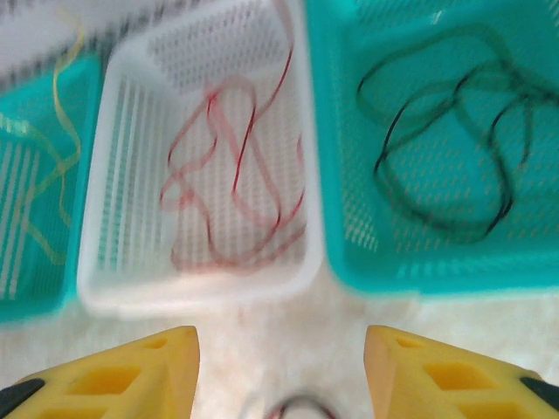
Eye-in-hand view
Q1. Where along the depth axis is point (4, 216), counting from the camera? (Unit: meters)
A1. 0.53

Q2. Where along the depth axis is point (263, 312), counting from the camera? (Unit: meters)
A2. 0.38

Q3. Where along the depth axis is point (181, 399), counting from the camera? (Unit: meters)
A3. 0.08

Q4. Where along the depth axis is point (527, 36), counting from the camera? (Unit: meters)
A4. 0.35

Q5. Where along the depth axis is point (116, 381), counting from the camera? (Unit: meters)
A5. 0.07

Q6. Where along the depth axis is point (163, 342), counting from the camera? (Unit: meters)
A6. 0.08

